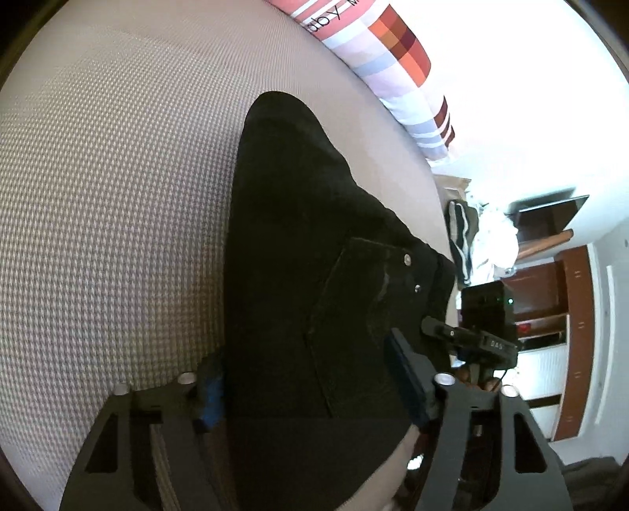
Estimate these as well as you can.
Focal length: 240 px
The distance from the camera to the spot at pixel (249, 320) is 10.0 cm.
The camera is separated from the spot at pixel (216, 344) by 11.1 cm.
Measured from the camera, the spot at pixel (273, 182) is 11.5 cm away.
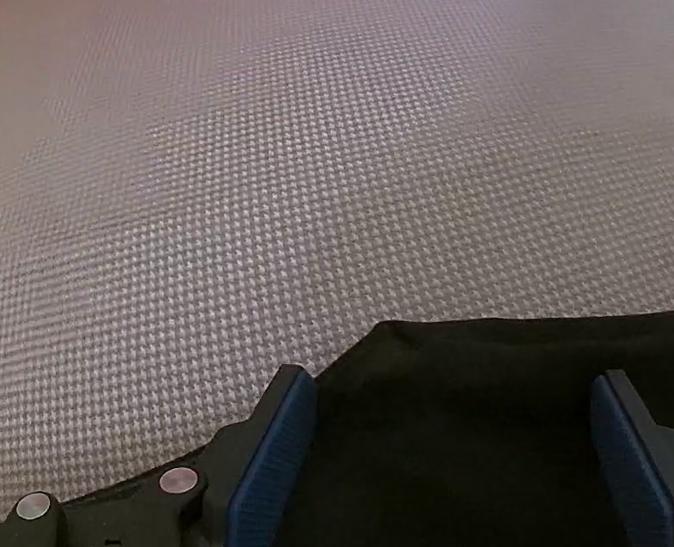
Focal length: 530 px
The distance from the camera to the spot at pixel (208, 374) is 14.0 cm.
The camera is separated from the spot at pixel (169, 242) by 16.4 cm.
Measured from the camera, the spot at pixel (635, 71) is 19.0 cm away.
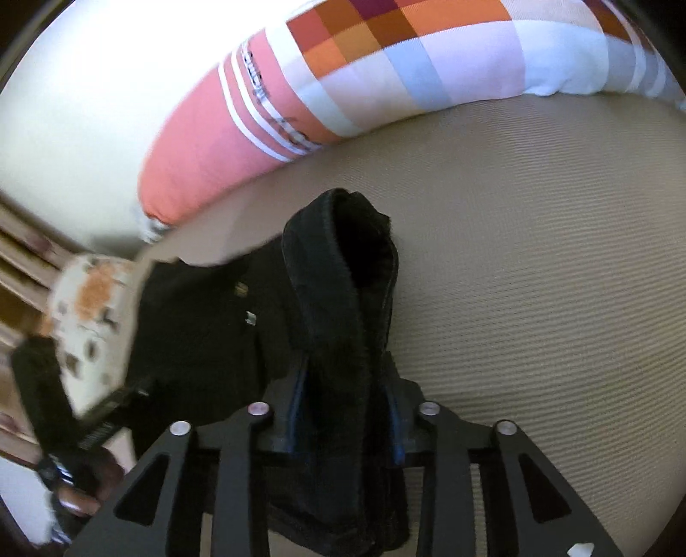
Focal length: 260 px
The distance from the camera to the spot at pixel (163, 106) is 26.7 cm.
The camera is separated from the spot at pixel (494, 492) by 4.7 cm.
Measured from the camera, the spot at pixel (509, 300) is 12.7 cm away.
